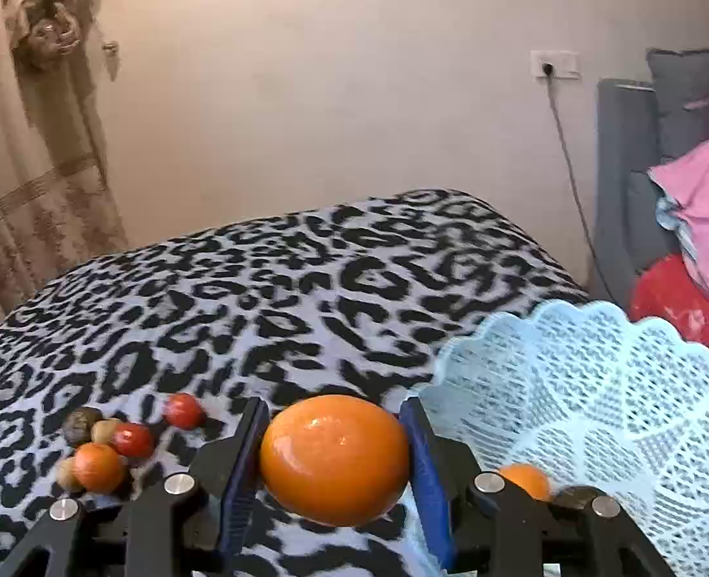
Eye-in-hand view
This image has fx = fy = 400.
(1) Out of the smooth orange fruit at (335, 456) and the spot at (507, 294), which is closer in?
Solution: the smooth orange fruit at (335, 456)
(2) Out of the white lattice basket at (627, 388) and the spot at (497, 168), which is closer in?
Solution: the white lattice basket at (627, 388)
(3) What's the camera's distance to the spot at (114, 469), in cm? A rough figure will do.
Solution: 21 centimetres
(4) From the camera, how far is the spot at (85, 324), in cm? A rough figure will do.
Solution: 40 centimetres
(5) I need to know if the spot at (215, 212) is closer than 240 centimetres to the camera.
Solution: yes
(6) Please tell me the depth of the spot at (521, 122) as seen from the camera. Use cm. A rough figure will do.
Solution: 111 centimetres
